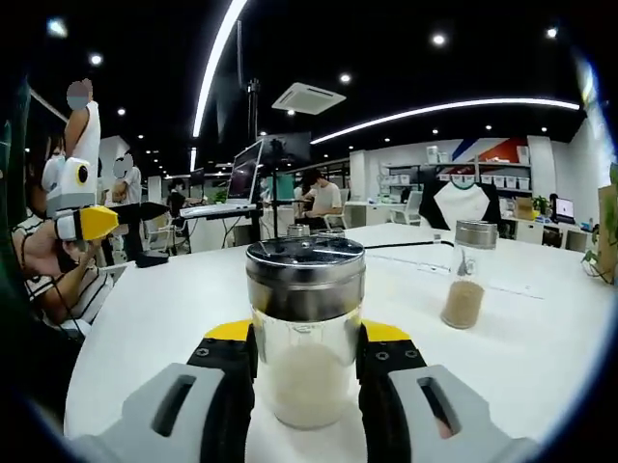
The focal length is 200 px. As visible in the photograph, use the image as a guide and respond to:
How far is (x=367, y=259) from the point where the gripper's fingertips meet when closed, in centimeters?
35.2

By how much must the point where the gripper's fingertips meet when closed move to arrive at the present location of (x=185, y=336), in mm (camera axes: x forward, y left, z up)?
(50, 149, -64)

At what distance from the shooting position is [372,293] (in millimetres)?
288

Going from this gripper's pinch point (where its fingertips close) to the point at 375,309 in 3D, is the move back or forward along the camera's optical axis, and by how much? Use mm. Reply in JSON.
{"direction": "forward", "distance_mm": 115}

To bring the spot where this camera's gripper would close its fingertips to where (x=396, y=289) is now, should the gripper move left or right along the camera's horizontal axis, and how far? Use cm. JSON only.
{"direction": "right", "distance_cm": 12.9}

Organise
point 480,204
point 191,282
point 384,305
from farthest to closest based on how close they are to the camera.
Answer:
1. point 480,204
2. point 191,282
3. point 384,305

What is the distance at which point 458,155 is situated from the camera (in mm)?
3849

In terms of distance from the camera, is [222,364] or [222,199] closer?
[222,364]

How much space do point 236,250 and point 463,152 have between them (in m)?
5.54

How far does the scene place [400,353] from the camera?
0.06 meters

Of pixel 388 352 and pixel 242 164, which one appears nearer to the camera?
pixel 388 352

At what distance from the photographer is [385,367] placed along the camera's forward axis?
5.7 centimetres

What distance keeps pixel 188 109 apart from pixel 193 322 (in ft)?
13.56

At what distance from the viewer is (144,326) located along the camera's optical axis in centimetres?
17.4

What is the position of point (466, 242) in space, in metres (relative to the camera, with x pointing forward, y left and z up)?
(0.165, -0.167, -0.012)

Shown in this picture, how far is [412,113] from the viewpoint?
9.476 feet

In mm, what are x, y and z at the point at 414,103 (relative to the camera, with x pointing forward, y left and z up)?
(3055, -2132, 2534)

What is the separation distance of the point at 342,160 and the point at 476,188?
18.633 ft

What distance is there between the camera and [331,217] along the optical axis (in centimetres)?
253.3

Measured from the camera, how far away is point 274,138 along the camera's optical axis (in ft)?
6.14

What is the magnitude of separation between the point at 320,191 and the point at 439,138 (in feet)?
13.81

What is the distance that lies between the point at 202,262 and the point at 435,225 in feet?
3.31

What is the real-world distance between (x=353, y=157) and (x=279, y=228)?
4685 millimetres

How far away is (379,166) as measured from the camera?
5.82 meters

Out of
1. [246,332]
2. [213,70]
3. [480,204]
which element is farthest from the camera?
[213,70]

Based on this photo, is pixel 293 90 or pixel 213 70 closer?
pixel 213 70

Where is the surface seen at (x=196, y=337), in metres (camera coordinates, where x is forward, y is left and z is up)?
(0.180, 0.124, -0.119)
